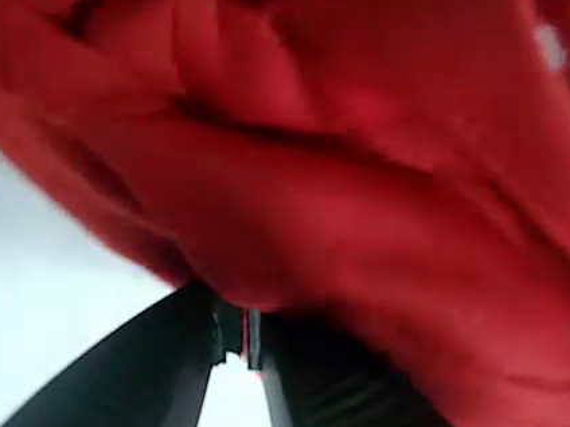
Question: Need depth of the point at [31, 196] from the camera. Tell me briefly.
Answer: 0.12 m from the camera.

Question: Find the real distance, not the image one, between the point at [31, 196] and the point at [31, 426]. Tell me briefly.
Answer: The distance is about 0.05 m.

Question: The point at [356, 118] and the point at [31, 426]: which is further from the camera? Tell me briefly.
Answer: It's the point at [356, 118].

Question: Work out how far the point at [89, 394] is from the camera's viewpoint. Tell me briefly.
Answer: Approximately 0.09 m.

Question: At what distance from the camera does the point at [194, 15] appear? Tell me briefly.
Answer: Maybe 0.10 m.

